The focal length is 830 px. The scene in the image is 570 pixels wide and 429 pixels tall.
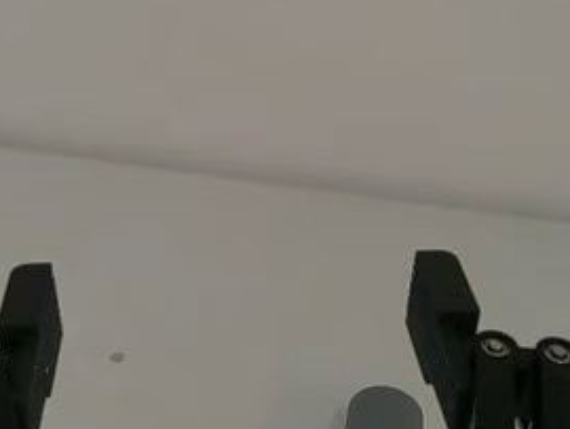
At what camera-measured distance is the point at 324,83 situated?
0.43 meters

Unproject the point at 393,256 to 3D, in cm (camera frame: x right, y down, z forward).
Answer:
(5.3, 2.1, 42.1)

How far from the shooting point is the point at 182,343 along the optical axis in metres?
0.36

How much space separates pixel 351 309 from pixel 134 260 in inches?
4.17

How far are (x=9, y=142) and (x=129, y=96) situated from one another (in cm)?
8.7

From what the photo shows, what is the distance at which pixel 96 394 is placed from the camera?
332mm

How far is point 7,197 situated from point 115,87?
0.09 m

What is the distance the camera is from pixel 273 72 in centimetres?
43.5

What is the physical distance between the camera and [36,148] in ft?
1.59

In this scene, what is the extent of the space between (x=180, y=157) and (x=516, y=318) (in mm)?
199

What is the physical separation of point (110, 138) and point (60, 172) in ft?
0.12

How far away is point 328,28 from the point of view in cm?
41.6

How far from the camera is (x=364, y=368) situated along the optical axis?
0.36 meters

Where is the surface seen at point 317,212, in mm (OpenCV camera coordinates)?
(16, -1, 446)

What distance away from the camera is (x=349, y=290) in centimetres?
39.8

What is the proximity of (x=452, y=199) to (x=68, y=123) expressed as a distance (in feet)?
0.72

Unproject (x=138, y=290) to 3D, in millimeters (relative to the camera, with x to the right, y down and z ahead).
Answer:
(-69, 35, 383)

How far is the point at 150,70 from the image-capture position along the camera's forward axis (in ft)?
1.47
